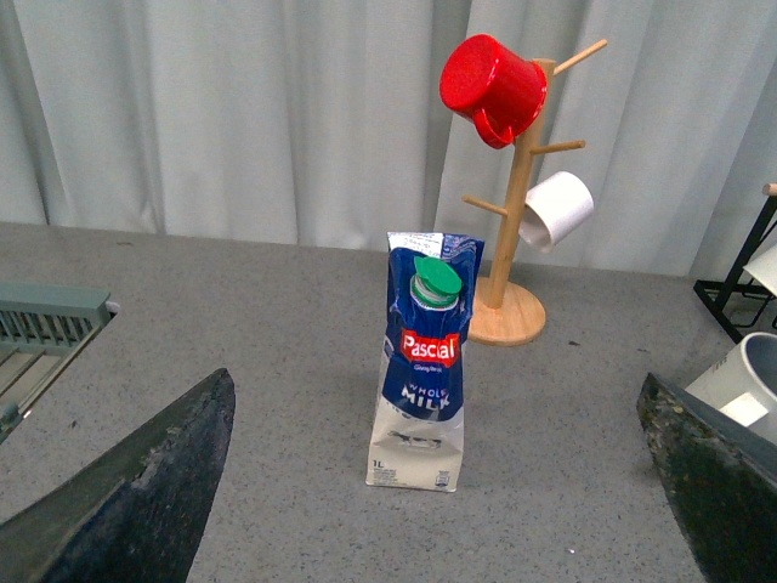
Operator: How far must the end effector move forward until its tips are level with the red mug?
Robot: 0.36 m
Operator: To get the tool pointing straight at the red mug, which way do I go and by how much?
Robot: 0.08 m to the right and 0.02 m up
